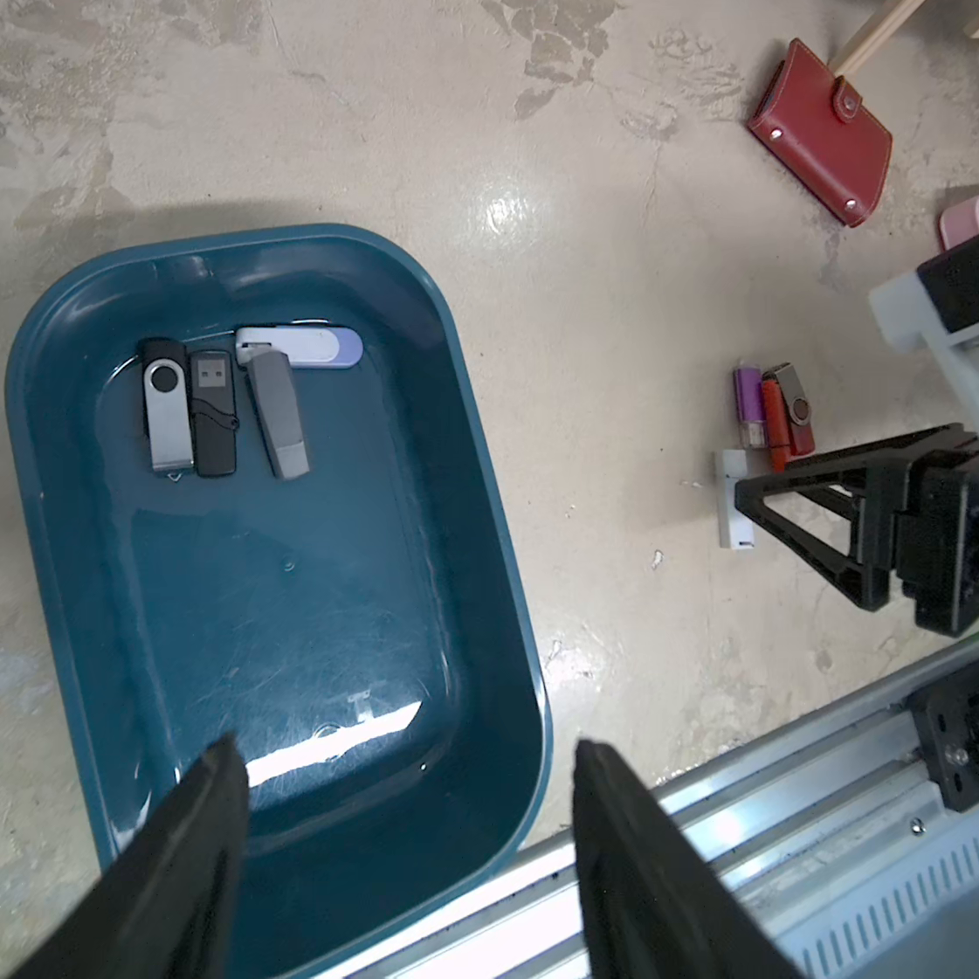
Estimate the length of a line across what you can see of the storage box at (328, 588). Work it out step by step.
Physical span ≈ 16.4 cm
Edge pixels: (53, 650), (513, 547)
Apparent span = √((513 − 53)² + (650 − 547)²) = 471 px
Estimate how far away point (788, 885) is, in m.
0.333
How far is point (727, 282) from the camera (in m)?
0.378
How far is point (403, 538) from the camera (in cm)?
28.9
